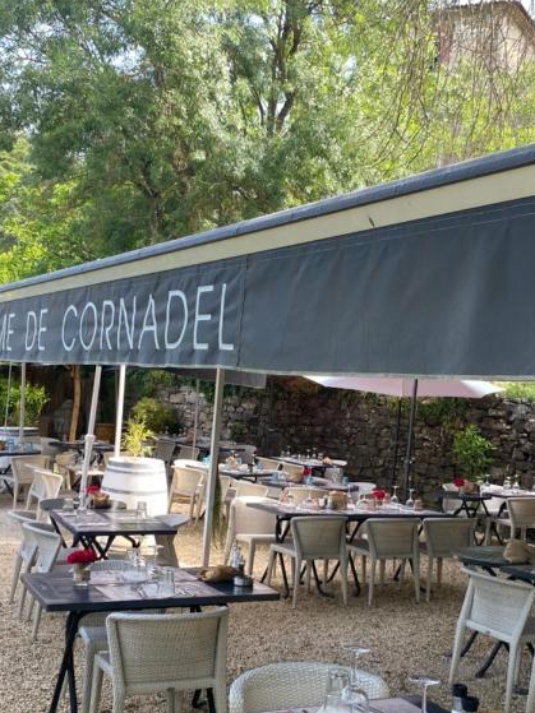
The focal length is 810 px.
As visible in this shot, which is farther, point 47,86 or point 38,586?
point 47,86

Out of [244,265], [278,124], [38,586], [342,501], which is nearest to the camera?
[244,265]

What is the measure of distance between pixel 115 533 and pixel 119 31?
1125 cm

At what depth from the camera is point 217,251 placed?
319 centimetres

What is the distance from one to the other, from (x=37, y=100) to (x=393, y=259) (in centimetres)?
1361

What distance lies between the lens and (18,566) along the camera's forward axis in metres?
5.93

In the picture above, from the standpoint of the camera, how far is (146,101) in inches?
537

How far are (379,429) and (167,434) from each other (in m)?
4.46

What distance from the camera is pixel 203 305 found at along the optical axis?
326 centimetres

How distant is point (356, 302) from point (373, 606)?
16.4 feet

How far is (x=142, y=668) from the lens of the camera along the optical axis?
335 cm

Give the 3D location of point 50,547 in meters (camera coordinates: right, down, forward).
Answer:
(-1.37, 1.21, 5.06)

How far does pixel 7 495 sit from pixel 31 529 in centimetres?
677

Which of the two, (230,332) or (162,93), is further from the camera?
(162,93)

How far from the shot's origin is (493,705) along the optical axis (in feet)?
14.7

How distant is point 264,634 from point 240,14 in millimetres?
12091

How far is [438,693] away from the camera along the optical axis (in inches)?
179

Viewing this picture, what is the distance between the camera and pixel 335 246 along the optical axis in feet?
8.23

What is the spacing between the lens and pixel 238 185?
14202 millimetres

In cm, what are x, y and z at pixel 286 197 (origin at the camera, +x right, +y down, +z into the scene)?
(33, -269, 1411)

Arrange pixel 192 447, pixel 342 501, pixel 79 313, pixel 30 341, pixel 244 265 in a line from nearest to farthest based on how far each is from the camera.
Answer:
1. pixel 244 265
2. pixel 79 313
3. pixel 30 341
4. pixel 342 501
5. pixel 192 447

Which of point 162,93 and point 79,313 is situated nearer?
point 79,313

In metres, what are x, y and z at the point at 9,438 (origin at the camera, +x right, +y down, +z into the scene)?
(-3.69, 1.18, 11.63)
